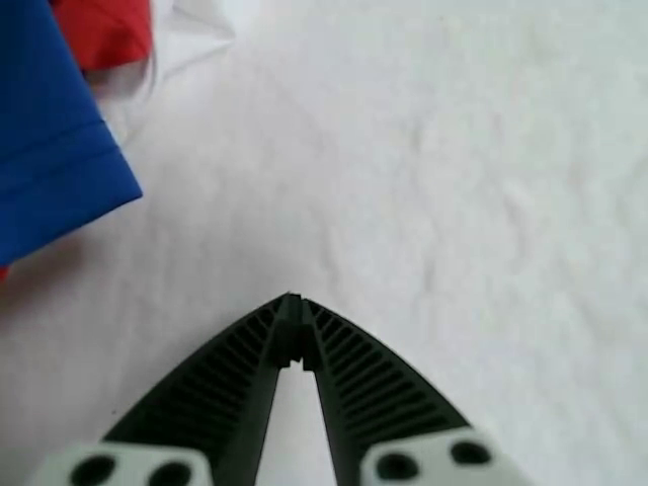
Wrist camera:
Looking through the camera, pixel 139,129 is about 143 mm away.
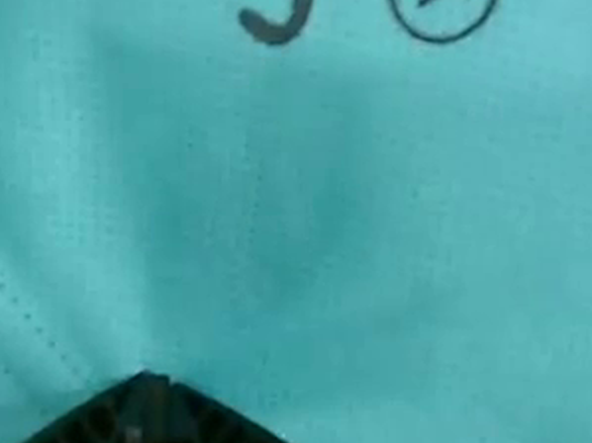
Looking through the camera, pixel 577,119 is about 117 mm away.
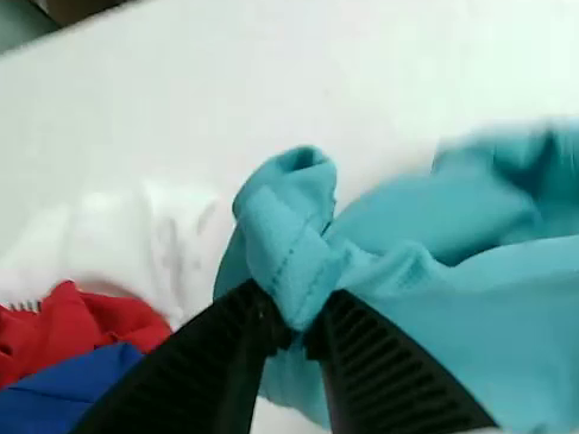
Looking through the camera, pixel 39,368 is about 319 mm away.
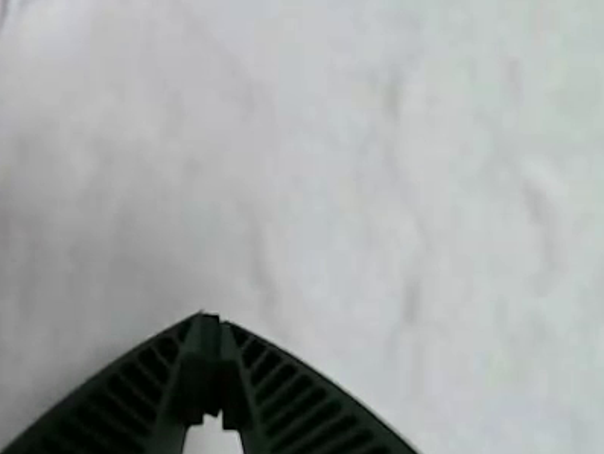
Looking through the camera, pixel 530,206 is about 145 mm away.
